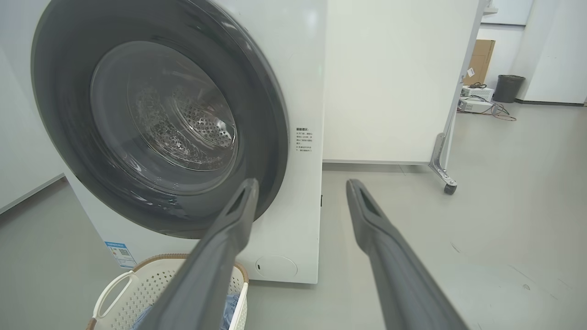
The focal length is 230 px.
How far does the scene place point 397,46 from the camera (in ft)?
2.79

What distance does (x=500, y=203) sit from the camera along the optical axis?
3.012 ft

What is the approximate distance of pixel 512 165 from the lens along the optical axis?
120.4cm

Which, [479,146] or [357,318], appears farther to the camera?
[479,146]

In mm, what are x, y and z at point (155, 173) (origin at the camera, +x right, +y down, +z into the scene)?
(-304, -15, 497)

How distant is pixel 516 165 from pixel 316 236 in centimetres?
140.7

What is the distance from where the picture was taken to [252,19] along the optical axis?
0.31 metres

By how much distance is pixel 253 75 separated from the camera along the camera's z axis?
1.039 ft

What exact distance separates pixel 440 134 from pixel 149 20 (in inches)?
44.82

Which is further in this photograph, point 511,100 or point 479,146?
point 511,100

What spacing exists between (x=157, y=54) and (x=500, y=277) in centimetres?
100.3

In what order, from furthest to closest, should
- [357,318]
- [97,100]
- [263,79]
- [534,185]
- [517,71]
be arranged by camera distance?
1. [517,71]
2. [534,185]
3. [357,318]
4. [97,100]
5. [263,79]

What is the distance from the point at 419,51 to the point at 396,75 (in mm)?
113

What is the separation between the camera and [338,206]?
943 mm

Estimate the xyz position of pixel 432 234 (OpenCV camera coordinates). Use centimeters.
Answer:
(50.0, 19.4, 78.4)

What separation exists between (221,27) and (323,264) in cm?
64.4

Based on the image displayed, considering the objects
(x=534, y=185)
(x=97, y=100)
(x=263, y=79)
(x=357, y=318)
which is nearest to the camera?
(x=263, y=79)

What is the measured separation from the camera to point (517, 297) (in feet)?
1.86

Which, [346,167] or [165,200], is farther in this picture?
[346,167]

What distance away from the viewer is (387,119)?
100.5 centimetres

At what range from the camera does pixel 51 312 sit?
571mm

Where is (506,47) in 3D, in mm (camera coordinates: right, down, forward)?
(2421, -1494, 2375)

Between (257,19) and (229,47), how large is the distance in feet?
0.18
